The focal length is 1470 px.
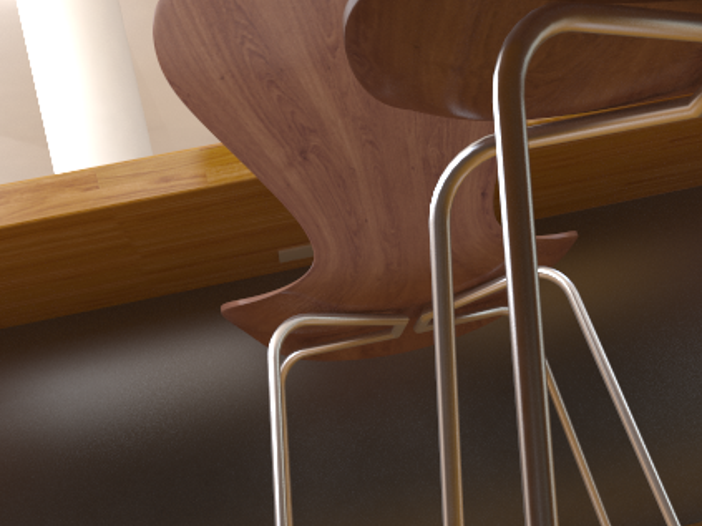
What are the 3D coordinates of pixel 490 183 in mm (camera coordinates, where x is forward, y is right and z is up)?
(1458, 138, 78)

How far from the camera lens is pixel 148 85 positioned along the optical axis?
8599 millimetres

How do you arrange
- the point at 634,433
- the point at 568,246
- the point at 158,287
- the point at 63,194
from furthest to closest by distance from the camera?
the point at 158,287
the point at 63,194
the point at 568,246
the point at 634,433

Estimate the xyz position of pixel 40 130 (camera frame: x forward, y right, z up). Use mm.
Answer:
(8980, -1792, 759)

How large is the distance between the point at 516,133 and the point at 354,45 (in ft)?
0.60

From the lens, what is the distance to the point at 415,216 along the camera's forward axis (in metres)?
1.45

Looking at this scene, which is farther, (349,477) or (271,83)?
(349,477)

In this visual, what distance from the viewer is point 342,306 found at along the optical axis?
1.48 m

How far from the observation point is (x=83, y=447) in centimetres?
239

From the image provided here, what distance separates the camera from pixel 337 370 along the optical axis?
7.94ft

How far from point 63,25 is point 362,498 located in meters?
4.59

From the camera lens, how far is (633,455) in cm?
241

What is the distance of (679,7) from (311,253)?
5.51 feet

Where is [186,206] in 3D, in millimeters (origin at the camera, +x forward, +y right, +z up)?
(1795, -192, 65)

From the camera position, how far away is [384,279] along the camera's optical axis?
1.46m

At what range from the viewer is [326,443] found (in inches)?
94.5

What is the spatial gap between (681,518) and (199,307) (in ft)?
2.84

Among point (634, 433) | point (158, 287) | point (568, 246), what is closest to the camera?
point (634, 433)

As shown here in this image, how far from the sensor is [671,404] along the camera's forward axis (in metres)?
2.43

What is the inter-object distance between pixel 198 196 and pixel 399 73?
1.05 m

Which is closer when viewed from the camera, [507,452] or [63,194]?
[63,194]

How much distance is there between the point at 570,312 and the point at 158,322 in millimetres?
673
